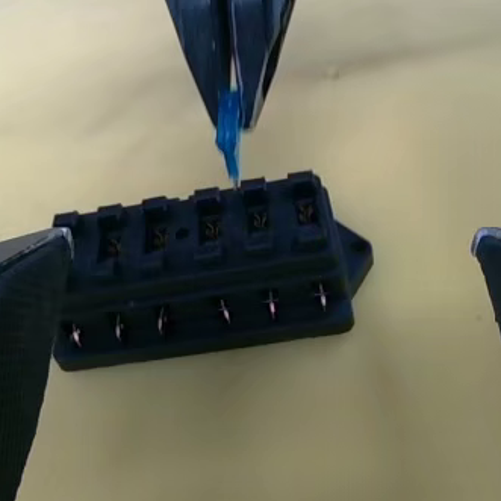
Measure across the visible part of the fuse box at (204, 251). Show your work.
True size ≈ 4.7 cm
Edge pixels: (196, 191), (219, 350)
Size in pixels = √((219 - 196)² + (350 - 191)²) = 161 px
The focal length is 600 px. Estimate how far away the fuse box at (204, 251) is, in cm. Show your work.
Depth = focal length · true size / size in pixels = 600 · 4.7 / 161 = 17.5 cm
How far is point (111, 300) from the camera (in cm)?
16.7
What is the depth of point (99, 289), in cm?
16.6
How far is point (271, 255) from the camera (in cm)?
16.1
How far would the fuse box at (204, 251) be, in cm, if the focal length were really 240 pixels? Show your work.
Depth = focal length · true size / size in pixels = 240 · 4.7 / 161 = 7.0 cm
